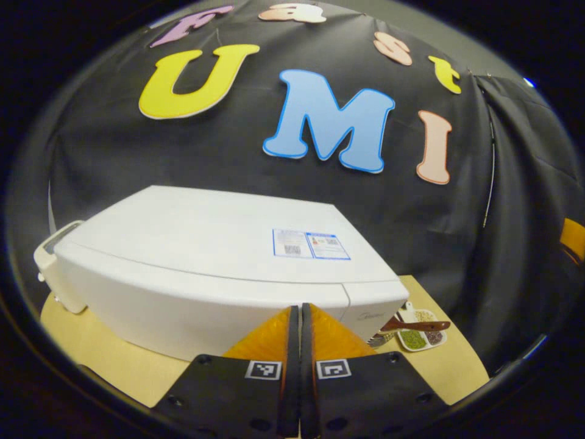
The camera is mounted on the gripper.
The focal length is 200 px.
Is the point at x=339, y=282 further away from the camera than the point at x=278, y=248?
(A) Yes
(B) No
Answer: (B) No
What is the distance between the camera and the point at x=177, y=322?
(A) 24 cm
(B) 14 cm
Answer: (B) 14 cm
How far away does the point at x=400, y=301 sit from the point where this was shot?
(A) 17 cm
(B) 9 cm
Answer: (A) 17 cm
